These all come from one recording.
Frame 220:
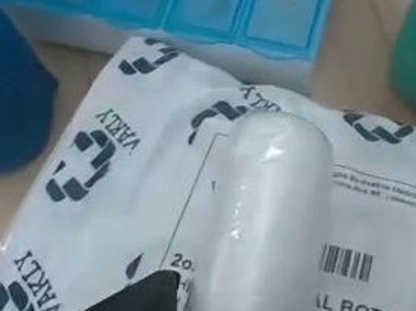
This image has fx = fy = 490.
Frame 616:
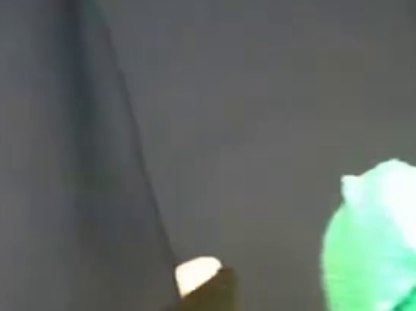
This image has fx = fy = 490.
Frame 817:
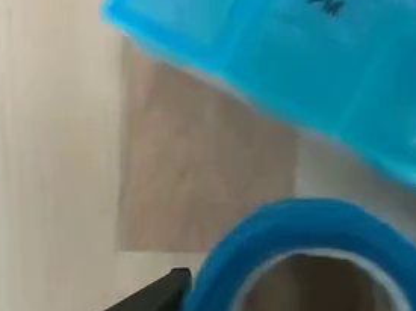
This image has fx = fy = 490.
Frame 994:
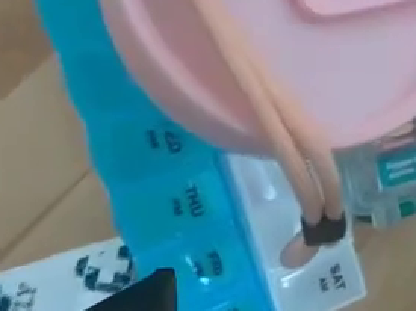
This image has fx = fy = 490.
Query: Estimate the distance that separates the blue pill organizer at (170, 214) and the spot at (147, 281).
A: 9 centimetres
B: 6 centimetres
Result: A
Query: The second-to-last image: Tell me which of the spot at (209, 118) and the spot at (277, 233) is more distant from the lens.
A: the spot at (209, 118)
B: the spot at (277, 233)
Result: A
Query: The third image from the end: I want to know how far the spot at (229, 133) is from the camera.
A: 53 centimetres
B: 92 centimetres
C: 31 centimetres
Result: C
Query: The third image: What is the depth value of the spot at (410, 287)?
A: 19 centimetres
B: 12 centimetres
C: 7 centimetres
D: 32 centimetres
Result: C
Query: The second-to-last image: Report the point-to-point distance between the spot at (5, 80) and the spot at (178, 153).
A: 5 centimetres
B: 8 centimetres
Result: A
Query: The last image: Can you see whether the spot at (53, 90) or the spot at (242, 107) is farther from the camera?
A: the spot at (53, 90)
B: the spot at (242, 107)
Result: A
